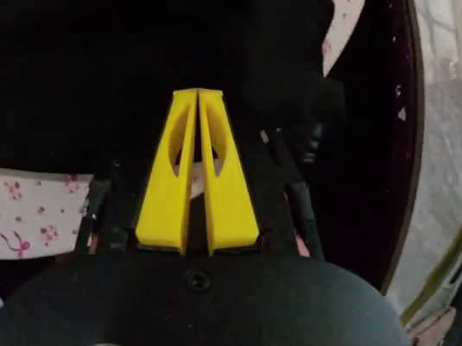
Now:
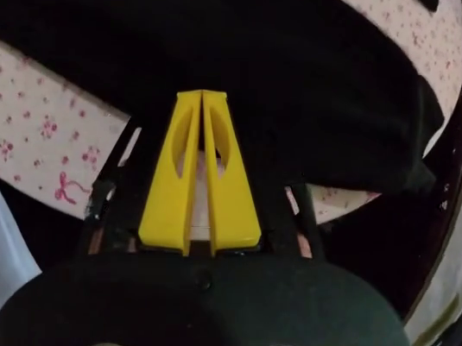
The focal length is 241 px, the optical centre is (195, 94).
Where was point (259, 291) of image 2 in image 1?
on the gripper
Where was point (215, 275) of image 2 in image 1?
on the gripper
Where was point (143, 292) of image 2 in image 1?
on the gripper
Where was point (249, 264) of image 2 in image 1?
on the gripper
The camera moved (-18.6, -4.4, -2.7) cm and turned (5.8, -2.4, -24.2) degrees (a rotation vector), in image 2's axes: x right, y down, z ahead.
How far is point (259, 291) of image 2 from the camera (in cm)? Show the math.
Same point in image 1: it moves with the camera, so can't triangulate
Estimated depth: about 4.2 cm
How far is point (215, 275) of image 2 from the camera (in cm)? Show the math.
Same point in image 1: it moves with the camera, so can't triangulate
Estimated depth: about 4.5 cm
